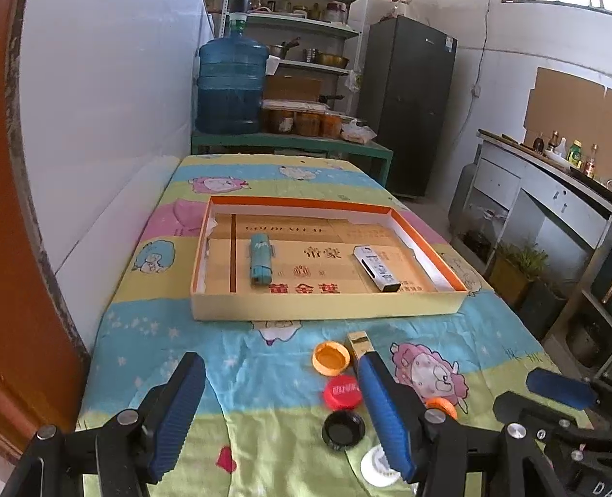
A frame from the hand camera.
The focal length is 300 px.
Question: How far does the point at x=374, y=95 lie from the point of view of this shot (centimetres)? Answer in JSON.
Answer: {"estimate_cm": 198.6}

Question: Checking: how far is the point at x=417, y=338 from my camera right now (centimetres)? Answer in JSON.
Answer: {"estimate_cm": 27.8}

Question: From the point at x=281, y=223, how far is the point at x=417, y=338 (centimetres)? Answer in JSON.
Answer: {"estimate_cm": 25.5}

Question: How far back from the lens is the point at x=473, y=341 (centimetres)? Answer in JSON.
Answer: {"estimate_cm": 28.4}

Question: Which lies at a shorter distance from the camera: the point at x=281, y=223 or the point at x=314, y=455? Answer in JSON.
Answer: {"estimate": "point at x=314, y=455"}

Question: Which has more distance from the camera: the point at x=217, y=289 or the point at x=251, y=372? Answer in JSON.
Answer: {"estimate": "point at x=217, y=289"}

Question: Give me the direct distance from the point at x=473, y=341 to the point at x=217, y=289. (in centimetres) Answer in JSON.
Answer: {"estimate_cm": 28.6}

